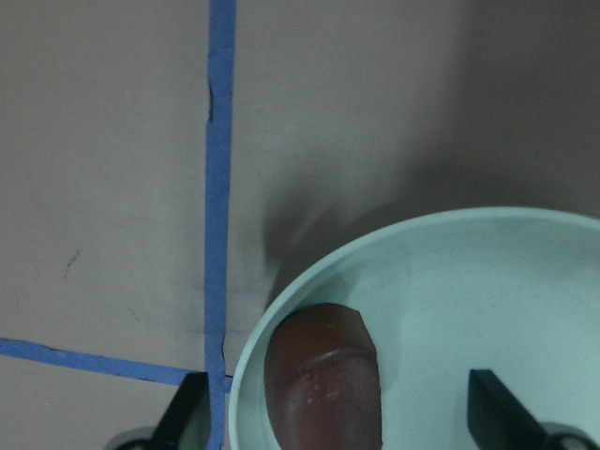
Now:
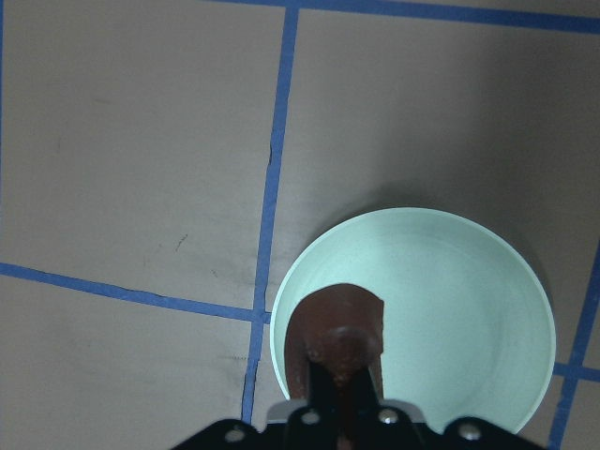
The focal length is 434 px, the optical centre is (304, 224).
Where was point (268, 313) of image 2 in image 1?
[230, 377]
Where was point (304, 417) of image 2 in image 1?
on the gripper
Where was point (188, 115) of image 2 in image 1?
[48, 28]
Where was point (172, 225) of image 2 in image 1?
[51, 235]
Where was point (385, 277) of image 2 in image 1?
[436, 323]
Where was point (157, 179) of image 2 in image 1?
[12, 155]
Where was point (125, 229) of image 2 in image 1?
out of view
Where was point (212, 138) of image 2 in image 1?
[98, 71]
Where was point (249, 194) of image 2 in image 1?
[179, 178]
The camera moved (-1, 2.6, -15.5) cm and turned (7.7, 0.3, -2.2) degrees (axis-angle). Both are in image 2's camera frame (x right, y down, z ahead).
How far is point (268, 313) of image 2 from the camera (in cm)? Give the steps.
In image 1: (230, 377)
Lens distortion: small
Corrected for the turn = (230, 377) rotated by (-7.7, -0.3, 2.2) degrees = (216, 443)
Shift in y = 443 - 313 = 130 px
Pixels from centre = 443 - 224 = 219 px
Depth = (focal length * move down - pixels from centre * move ahead) / shift = (434 * 2.6 - 219 * (-15.5)) / 130 = (1128.4 - (-3394.5)) / 130 = 4522.9 / 130 = 34.8 cm
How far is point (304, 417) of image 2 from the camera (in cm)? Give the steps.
In image 1: it moves with the camera, so can't triangulate
Depth: about 11.3 cm
